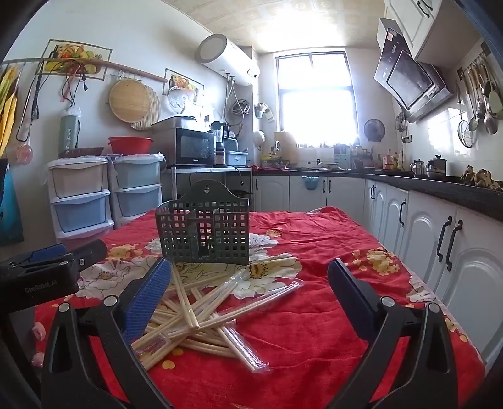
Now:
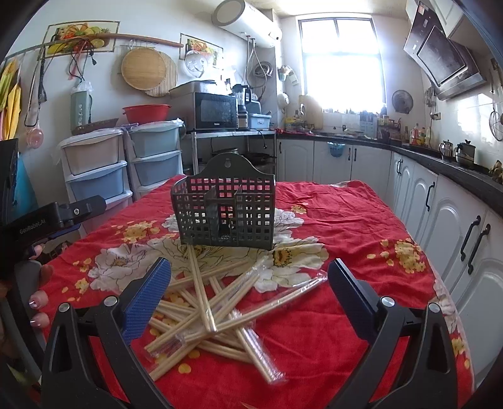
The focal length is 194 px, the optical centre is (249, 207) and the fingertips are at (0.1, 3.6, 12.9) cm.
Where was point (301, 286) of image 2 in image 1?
[277, 291]
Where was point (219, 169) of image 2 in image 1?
[199, 195]
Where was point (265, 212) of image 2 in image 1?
[241, 229]
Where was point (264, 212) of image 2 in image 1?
[240, 229]
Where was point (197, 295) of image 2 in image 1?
[180, 300]
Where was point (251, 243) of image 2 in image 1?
[229, 260]
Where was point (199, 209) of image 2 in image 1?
[180, 228]
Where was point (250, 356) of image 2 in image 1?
[233, 350]
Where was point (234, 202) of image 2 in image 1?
[213, 221]
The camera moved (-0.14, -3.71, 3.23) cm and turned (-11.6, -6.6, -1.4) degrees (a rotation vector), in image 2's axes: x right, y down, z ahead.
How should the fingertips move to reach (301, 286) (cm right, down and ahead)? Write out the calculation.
Same point in image 1: (277, 291)
Lens distortion: small
With the camera's turn undone = (277, 291) rotated by (11.6, 6.6, 1.4) degrees = (296, 250)
Shift in y = 250 - 286 = -36 px
Pixels from centre = 250 - 207 = 43 px
Depth = (focal length * move down - pixels from centre * move ahead) / shift = (194 * (-3.71) - 43 * 3.23) / (-36) = (-719.74 - 138.89) / (-36) = -858.63 / (-36) = 23.9 cm
Right of the camera ≈ 6.9 cm
Down from the camera ≈ 10.7 cm
From the fingertips = (right, down, depth) - fingertips = (6.9, 10.7, 23.9) - (0.1, 3.6, 12.9) = (6.8, 7.1, 11.0) cm
Is that point where the fingertips would close? no
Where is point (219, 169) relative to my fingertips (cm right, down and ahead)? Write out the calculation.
Same point in image 1: (199, 195)
Lens distortion: small
With the camera's turn undone = (199, 195) rotated by (11.6, 6.6, 1.4) degrees = (222, 154)
Shift in y = 154 - 169 = -15 px
Pixels from centre = 154 - 207 = -53 px
Depth = (focal length * move down - pixels from centre * move ahead) / shift = (194 * (-3.71) - (-53) * 3.23) / (-15) = (-719.74 - (-171.19)) / (-15) = -548.55 / (-15) = 36.6 cm
Right of the camera ≈ -5.8 cm
Down from the camera ≈ -7.3 cm
From the fingertips = (right, down, depth) - fingertips = (-5.8, -7.3, 36.6) - (0.1, 3.6, 12.9) = (-5.9, -10.9, 23.7) cm
Is that point where the fingertips would close? no
